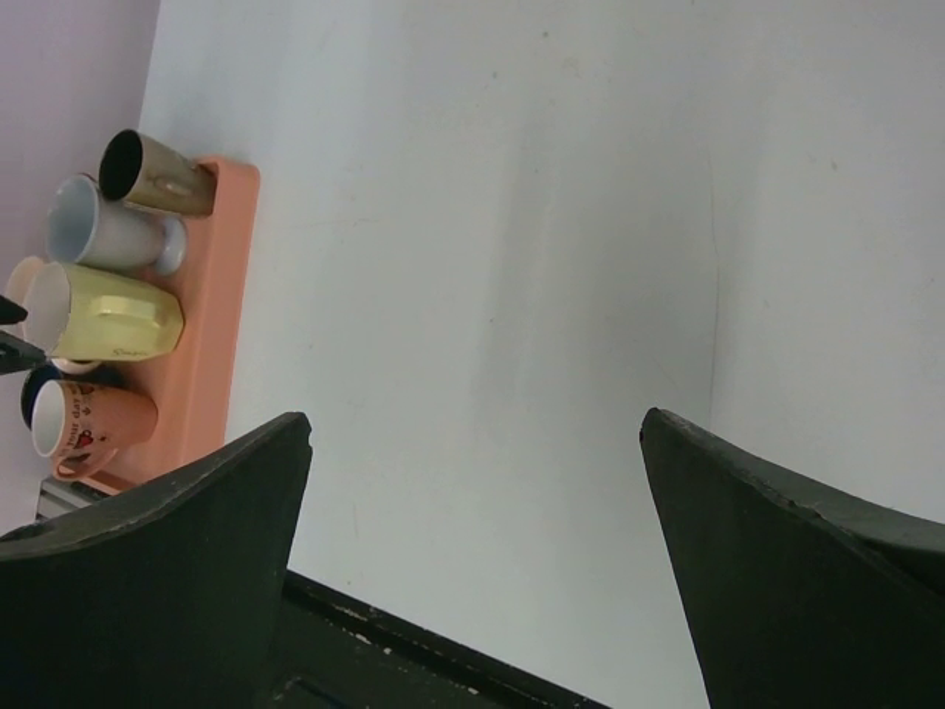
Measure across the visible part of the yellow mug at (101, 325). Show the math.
Real span ≈ 7.8 cm
Opposite edges: (97, 359), (109, 273)
Span in pixels = √((109 - 97)² + (359 - 273)²) = 87 px
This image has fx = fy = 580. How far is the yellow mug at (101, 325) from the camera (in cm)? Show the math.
Distance = focal length × real span / span in pixels = 580 × 7.8 / 87 = 52.0 cm
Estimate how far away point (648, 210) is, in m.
0.376
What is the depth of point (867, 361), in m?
0.310
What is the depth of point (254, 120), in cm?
57.9
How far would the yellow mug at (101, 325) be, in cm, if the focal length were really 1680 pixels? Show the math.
Distance = focal length × real span / span in pixels = 1680 × 7.8 / 87 = 150.6 cm
